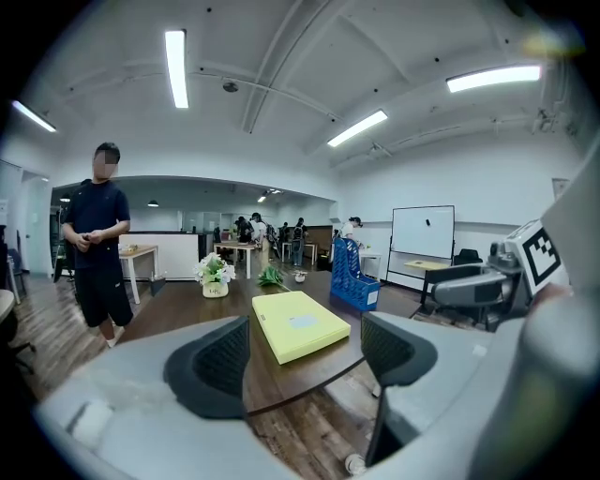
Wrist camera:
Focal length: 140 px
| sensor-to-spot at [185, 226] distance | 440cm. |
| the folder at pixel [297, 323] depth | 40cm. |
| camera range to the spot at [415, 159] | 219cm. |
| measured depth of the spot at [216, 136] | 228cm. |
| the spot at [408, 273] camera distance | 246cm. |
